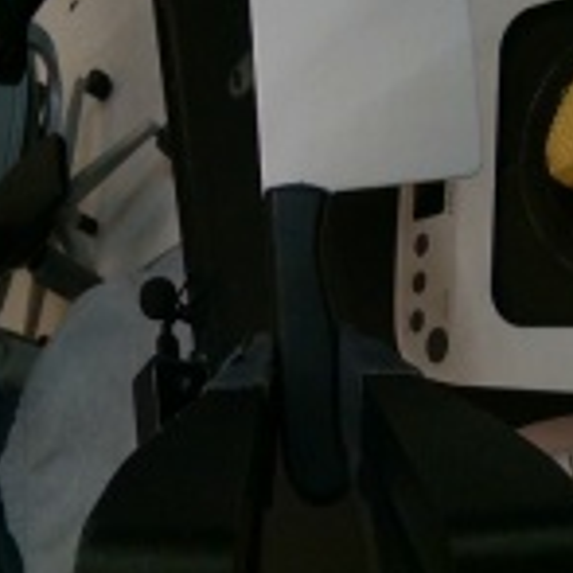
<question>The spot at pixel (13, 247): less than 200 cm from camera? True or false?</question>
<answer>True</answer>
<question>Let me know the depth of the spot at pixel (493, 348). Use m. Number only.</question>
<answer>0.304</answer>
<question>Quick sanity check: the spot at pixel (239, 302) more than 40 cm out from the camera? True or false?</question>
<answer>True</answer>
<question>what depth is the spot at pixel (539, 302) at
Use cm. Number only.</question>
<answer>29.7</answer>
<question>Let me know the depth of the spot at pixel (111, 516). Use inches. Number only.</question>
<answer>3.0</answer>
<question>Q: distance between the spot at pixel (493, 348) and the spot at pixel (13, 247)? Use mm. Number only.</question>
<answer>1052</answer>
